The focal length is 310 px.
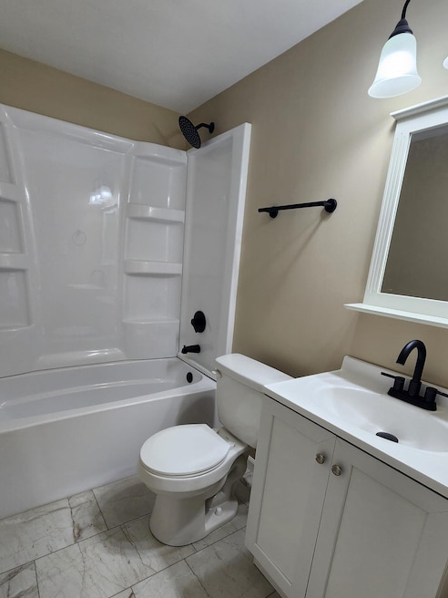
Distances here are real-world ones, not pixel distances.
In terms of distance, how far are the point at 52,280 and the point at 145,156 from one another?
3.50 feet

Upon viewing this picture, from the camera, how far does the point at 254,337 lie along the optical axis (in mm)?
1846

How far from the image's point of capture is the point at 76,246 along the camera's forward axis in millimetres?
2130

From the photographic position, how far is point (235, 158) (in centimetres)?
194

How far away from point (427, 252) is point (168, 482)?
1281mm

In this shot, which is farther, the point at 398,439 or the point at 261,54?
the point at 261,54

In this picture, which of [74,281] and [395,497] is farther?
[74,281]

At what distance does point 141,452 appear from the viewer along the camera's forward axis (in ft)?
4.17

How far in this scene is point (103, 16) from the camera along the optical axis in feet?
5.07

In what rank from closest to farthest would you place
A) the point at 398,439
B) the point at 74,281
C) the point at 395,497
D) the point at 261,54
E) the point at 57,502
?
the point at 395,497, the point at 398,439, the point at 57,502, the point at 261,54, the point at 74,281

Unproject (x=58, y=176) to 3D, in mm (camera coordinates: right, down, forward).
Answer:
(-1051, -756, 2037)

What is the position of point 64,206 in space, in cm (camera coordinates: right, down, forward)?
(-104, -58, 207)

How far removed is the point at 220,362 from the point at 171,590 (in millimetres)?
972

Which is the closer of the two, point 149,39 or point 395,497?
point 395,497

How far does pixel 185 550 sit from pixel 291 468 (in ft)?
2.49

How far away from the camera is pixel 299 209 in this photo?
160 cm

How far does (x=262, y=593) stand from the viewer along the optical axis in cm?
114

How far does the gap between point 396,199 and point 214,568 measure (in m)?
1.66

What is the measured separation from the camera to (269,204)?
1767 mm

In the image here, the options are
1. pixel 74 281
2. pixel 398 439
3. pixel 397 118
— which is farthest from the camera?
pixel 74 281

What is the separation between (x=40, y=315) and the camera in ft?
6.68

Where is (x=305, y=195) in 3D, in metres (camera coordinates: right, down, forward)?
(0.38, -0.47, 1.57)

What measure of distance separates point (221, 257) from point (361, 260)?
0.95 meters
